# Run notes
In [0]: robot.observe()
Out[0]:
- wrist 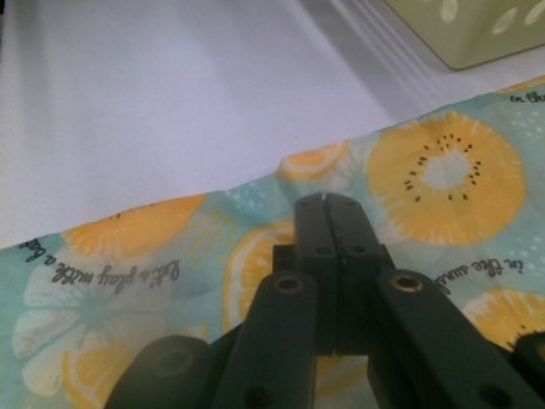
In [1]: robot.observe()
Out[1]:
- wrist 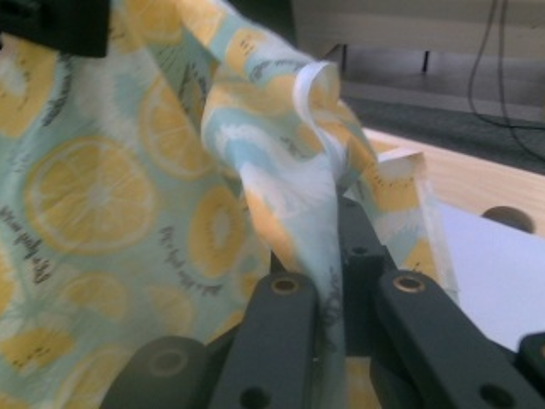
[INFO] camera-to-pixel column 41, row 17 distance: 13 centimeters
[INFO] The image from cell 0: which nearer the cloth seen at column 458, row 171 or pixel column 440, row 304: Pixel column 440, row 304
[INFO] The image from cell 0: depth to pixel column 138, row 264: 11 centimeters
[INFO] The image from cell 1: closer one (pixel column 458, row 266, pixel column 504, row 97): Pixel column 458, row 266
